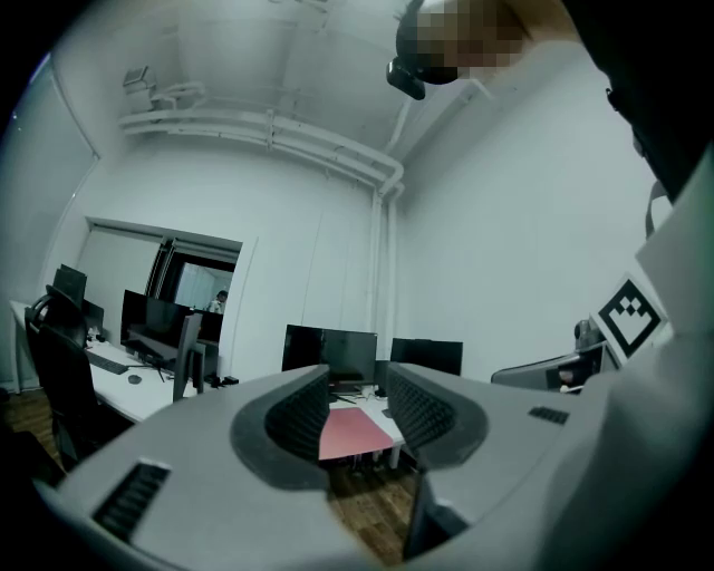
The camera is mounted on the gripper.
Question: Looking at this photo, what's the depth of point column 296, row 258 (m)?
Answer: Roughly 1.32 m.

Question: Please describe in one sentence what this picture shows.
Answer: A wide-angle view past two grey gripper jaws shows a white-walled office with desks, several monitors, a black chair and a flat pink item on a white table.

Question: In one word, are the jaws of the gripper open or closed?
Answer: Open

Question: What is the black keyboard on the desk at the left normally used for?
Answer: It is normally used for typing text and commands into a computer.

